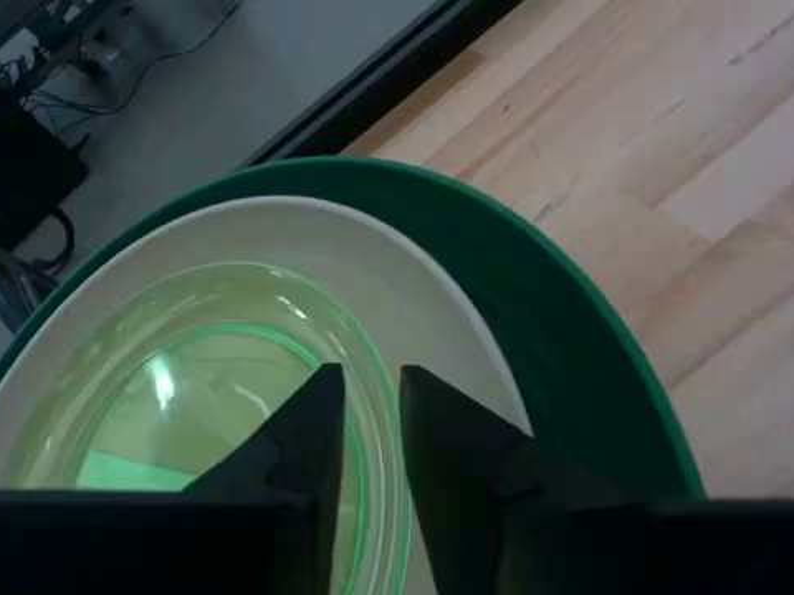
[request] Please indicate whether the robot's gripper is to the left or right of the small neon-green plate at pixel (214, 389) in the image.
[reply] right
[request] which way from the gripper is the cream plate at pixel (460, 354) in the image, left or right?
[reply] right
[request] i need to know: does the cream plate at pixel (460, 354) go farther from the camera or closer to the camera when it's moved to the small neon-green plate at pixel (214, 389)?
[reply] farther
